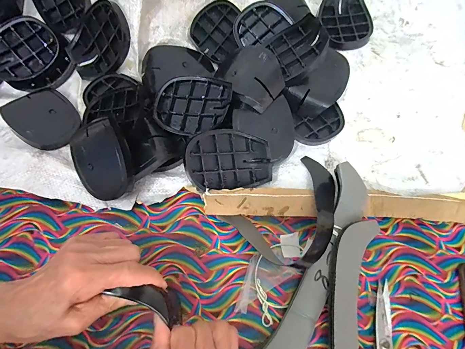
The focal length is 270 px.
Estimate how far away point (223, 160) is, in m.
0.360
